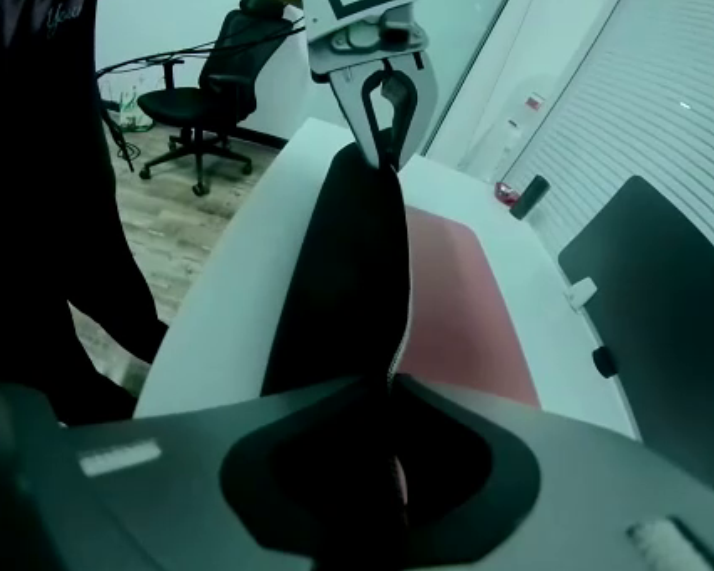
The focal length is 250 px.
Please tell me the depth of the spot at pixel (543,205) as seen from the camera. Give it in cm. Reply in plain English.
It's roughly 51.6 centimeters from the lens.

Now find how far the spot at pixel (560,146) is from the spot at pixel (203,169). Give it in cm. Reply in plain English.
Best guess: 188.7 centimeters.

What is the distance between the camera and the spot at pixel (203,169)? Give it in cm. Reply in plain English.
The spot at pixel (203,169) sits about 146.9 centimeters away.

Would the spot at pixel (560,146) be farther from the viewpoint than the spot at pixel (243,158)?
No.

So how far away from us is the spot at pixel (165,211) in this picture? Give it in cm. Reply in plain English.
It's roughly 119.1 centimeters from the lens.

